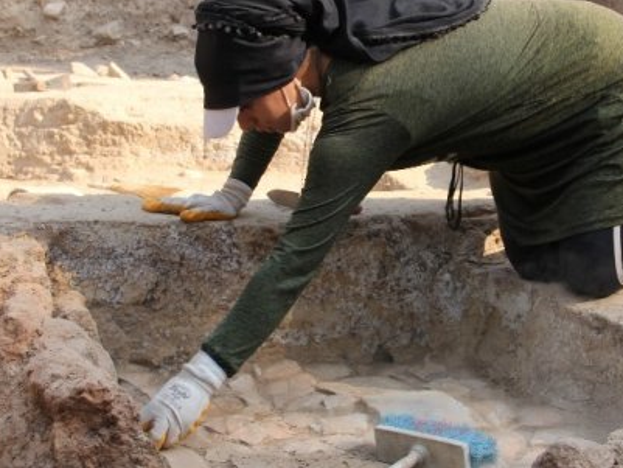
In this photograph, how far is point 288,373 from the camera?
3294 mm

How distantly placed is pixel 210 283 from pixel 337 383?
46 cm

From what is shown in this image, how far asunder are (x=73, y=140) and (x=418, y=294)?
7.26 ft

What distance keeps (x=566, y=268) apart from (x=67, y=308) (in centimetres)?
131

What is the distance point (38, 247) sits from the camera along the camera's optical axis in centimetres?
291

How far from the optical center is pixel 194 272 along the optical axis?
3.30m

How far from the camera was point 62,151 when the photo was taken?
5130mm

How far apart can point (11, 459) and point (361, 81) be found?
1.14 metres

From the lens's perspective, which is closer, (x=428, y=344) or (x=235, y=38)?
(x=235, y=38)

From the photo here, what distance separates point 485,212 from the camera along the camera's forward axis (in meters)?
3.60

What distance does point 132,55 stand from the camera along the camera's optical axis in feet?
23.9

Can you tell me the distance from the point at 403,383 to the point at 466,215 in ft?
2.02

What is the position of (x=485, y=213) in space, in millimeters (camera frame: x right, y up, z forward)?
(548, 64, 3594)

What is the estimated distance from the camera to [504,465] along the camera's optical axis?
257 centimetres

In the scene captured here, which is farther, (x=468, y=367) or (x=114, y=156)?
(x=114, y=156)

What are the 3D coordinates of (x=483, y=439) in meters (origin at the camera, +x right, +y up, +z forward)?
(0.39, -0.46, 2.58)

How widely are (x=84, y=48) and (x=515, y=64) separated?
4.92 m

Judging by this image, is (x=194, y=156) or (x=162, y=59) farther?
(x=162, y=59)

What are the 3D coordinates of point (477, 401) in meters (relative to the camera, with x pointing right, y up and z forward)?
(0.44, -0.45, 3.06)

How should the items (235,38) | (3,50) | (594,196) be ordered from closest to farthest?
(235,38) < (594,196) < (3,50)

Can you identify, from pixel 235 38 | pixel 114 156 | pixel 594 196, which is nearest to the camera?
pixel 235 38

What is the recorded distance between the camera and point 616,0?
300 inches

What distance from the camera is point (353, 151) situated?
2557 mm
